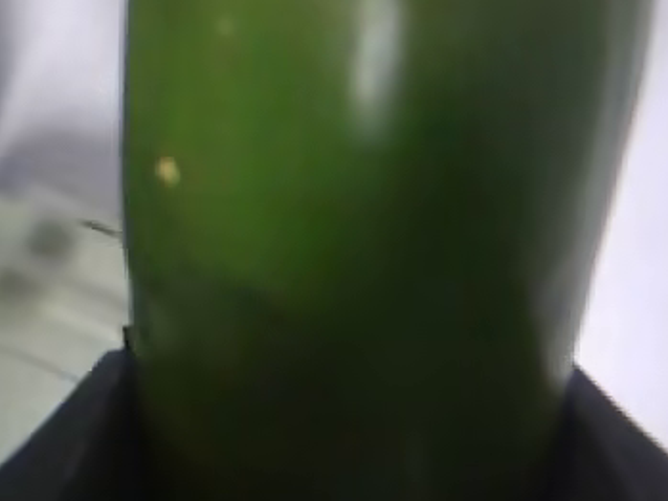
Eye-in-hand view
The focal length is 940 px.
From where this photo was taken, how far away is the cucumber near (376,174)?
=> about 8.0 centimetres
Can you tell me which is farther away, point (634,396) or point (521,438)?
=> point (634,396)
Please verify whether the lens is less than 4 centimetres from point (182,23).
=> no
